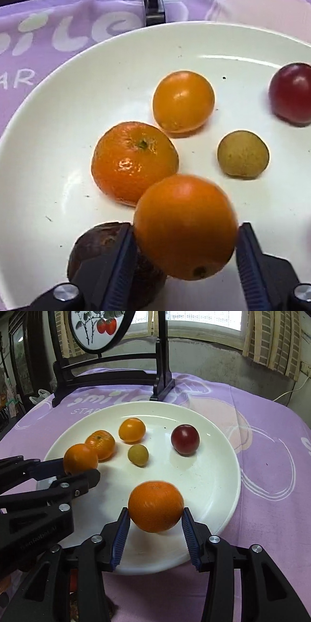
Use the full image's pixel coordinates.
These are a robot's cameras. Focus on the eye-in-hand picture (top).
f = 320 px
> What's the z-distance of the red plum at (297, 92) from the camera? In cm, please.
19 centimeters
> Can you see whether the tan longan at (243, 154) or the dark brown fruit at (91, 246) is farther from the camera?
the tan longan
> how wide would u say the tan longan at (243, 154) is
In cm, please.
3 centimeters
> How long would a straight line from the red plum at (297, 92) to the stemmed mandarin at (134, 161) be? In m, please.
0.11 meters
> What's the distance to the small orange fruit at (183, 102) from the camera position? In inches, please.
7 inches
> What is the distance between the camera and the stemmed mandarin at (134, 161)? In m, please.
0.15 meters
